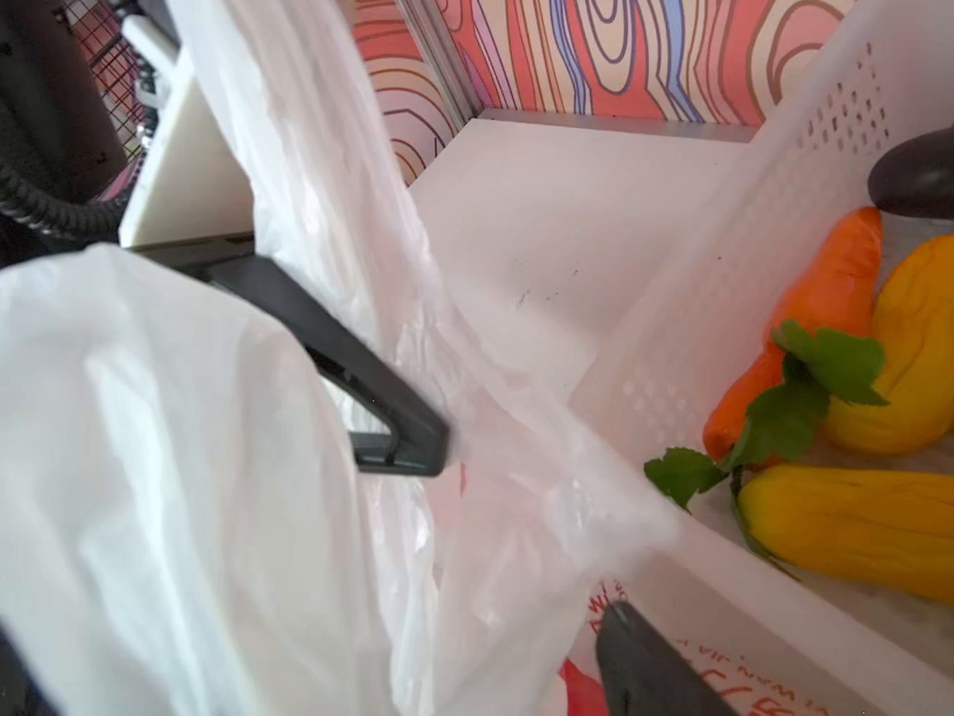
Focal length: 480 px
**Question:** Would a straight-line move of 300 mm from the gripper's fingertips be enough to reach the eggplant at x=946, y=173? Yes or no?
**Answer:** no

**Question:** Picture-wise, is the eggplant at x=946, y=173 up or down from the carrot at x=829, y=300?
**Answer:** up

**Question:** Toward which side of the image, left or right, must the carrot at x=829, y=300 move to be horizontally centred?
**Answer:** left

